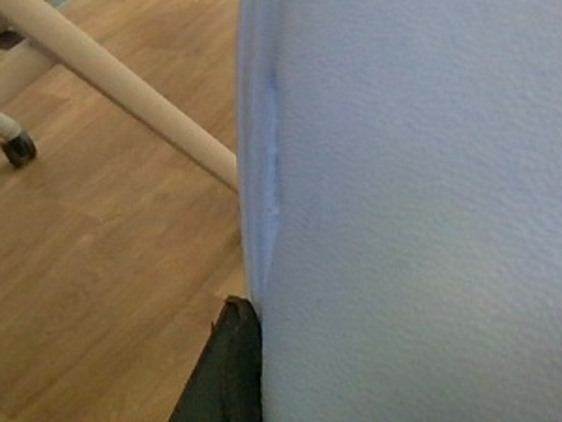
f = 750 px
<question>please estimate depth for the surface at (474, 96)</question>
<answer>6.6 centimetres</answer>
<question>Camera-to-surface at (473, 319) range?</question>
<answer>6.7 centimetres</answer>
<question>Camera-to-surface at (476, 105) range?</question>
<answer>6.6 centimetres</answer>
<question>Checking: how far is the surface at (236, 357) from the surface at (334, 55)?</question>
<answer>3.2 centimetres</answer>
